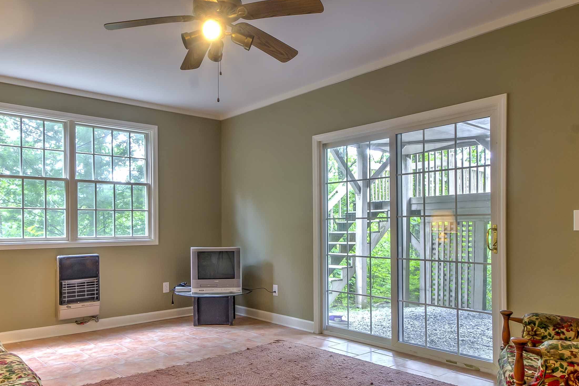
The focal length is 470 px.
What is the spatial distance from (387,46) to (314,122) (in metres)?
1.11

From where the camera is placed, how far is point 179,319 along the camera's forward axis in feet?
17.1

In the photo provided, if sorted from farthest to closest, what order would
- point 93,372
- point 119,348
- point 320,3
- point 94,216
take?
1. point 94,216
2. point 119,348
3. point 93,372
4. point 320,3

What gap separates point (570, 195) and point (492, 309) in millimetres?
915

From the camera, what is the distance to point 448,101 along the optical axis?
372 centimetres

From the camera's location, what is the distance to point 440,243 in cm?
372

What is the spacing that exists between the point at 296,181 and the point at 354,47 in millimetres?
1492

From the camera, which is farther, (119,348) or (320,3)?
(119,348)

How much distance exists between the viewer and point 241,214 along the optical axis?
18.4 feet

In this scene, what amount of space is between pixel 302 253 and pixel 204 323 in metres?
1.33

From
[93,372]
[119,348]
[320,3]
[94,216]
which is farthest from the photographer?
[94,216]

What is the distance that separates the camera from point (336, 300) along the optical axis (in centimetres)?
450

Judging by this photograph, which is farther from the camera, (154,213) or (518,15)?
(154,213)

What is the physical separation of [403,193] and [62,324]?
353cm

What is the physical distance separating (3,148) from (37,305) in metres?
1.54

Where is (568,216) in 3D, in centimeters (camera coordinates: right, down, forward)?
(174, 16, 308)

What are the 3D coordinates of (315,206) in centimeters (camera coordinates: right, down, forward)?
(24, 15, 463)

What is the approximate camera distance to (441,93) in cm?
376

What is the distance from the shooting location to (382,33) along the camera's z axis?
363 centimetres

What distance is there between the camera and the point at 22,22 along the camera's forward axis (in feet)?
10.6

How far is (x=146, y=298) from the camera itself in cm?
511

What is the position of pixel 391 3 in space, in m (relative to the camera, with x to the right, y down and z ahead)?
(0.63, -1.18, 3.16)
